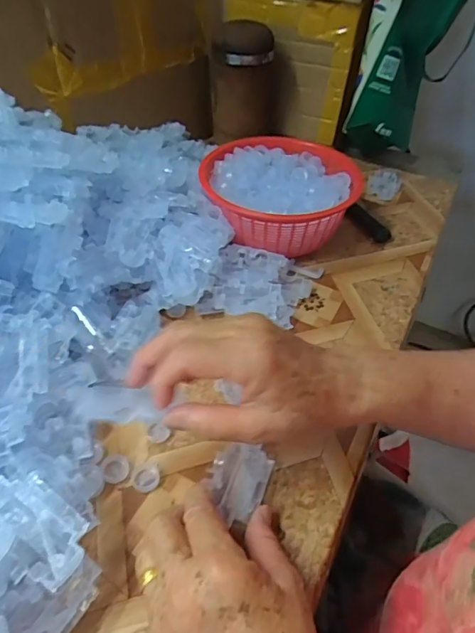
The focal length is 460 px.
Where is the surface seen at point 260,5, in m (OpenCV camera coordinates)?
(0.038, -0.513, 0.764)

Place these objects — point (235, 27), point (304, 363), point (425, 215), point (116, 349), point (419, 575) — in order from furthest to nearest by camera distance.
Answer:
point (235, 27)
point (425, 215)
point (116, 349)
point (419, 575)
point (304, 363)

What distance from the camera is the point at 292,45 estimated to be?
0.75m

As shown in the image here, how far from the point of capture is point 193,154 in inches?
26.05

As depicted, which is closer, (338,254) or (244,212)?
(244,212)

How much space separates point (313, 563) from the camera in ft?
1.03

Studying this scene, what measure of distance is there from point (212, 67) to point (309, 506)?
696mm

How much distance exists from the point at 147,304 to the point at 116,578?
242 millimetres

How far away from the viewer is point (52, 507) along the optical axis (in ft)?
0.92

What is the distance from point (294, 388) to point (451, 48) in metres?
0.67

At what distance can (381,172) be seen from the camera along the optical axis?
28.27 inches

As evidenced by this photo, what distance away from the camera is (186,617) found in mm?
241

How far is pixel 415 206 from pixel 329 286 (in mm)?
221

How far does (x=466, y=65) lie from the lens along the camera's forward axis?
0.76 m

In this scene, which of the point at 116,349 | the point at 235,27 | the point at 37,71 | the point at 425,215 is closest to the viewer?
the point at 116,349

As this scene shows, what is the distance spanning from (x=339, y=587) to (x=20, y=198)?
495mm

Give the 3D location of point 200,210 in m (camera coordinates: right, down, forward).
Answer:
(-0.042, -0.122, 0.535)

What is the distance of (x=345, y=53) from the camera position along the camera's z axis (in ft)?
2.30

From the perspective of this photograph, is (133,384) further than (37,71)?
No

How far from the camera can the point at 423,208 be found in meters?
0.64

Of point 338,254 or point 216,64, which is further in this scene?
point 216,64

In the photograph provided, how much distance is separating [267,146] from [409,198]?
21.9 cm

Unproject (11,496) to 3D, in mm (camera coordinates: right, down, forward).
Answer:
(-134, 107, 275)
